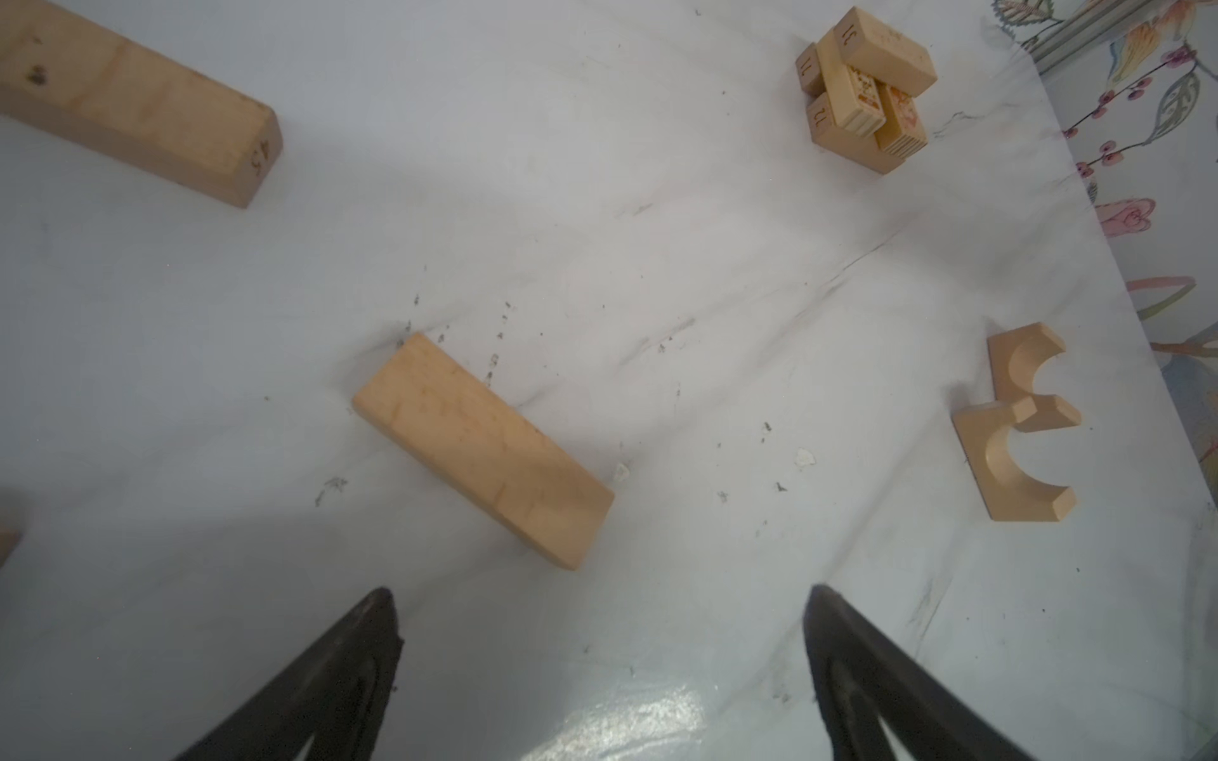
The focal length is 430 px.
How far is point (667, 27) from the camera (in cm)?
23.6
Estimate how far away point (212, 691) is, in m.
0.10
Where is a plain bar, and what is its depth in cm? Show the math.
Location: (484, 451)
Endpoints: (382, 367), (594, 537)
Span in pixels = √((594 − 382)² + (537 − 367)²) = 272 px
True span ≈ 7.5 cm
Depth = focal length × true span / span in pixels = 430 × 7.5 / 272 = 11.9 cm
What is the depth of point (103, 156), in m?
0.11
